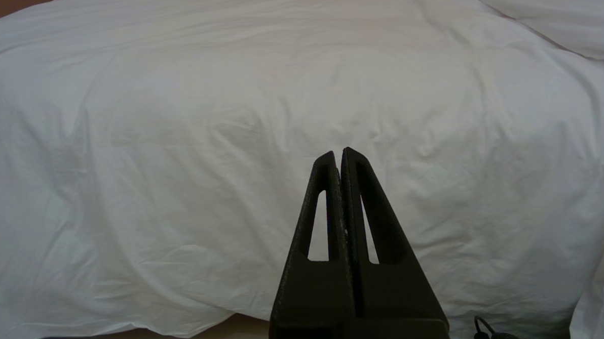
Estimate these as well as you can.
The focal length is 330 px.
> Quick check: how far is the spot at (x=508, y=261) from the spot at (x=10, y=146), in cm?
About 76.8 centimetres
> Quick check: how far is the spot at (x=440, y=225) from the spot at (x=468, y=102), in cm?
About 18.1 centimetres
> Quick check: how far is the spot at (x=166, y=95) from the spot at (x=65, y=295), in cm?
About 37.5 centimetres
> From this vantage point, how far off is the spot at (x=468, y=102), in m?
About 0.461 metres
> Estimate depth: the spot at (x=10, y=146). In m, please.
About 0.505 metres
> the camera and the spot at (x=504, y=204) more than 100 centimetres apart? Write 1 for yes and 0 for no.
0
